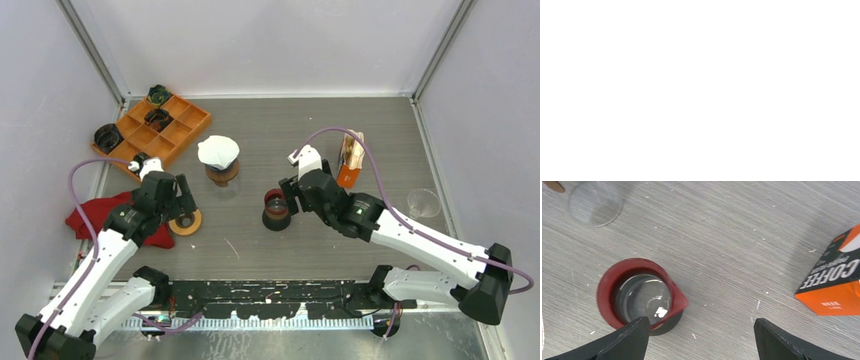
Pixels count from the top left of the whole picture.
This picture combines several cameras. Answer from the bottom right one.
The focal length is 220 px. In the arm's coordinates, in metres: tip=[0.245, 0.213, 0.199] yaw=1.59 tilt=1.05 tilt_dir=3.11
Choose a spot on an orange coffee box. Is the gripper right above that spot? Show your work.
Orange coffee box: at (839, 286)
Where the gripper would land: (691, 329)
Offset right in the image ≈ 0.171 m
Offset up in the image ≈ 0.047 m
Image right, in the arm's axes = (cos(yaw), sin(yaw)) = (cos(1.59), sin(1.59)) = (-0.019, 1.000)
Image up, in the arm's axes = (-sin(yaw), cos(yaw)) = (-1.000, -0.019)
Move = offset right × image right + offset up × image up = 0.171 × (-0.019, 1.000) + 0.047 × (-1.000, -0.019) = (-0.050, 0.170) m
Target = tip + move = (0.245, 0.213) + (-0.050, 0.170) = (0.195, 0.383) m
Length of the move = √((-0.050)² + 0.170²) = 0.177 m
Lined up (within 0.02 m)? 0.177 ≥ 0.02, so no
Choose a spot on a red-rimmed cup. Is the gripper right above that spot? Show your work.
Red-rimmed cup: at (641, 296)
Where the gripper would land: (691, 329)
Offset right in the image ≈ -0.078 m
Offset up in the image ≈ 0.049 m
Image right, in the arm's axes = (cos(yaw), sin(yaw)) = (cos(1.59), sin(1.59)) = (-0.019, 1.000)
Image up, in the arm's axes = (-sin(yaw), cos(yaw)) = (-1.000, -0.019)
Move = offset right × image right + offset up × image up = -0.078 × (-0.019, 1.000) + 0.049 × (-1.000, -0.019) = (-0.048, -0.079) m
Target = tip + move = (0.245, 0.213) + (-0.048, -0.079) = (0.197, 0.134) m
Length of the move = √((-0.048)² + (-0.079)²) = 0.092 m
Lined up (within 0.02 m)? 0.092 ≥ 0.02, so no
